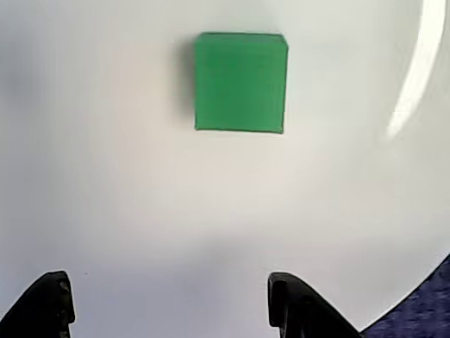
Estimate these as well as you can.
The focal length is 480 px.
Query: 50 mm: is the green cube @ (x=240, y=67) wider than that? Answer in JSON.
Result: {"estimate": false}
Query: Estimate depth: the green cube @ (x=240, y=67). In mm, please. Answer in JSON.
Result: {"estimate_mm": 110}
